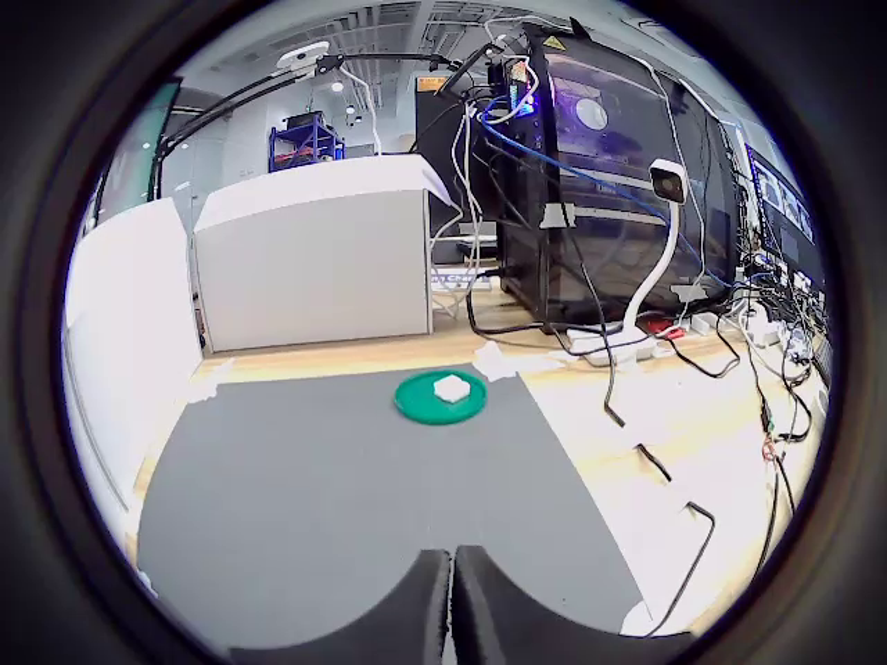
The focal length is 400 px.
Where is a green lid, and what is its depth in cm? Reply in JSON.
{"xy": [417, 401], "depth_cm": 36.7}
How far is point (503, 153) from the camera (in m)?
0.47
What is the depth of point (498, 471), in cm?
27.7
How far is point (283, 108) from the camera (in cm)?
332.3
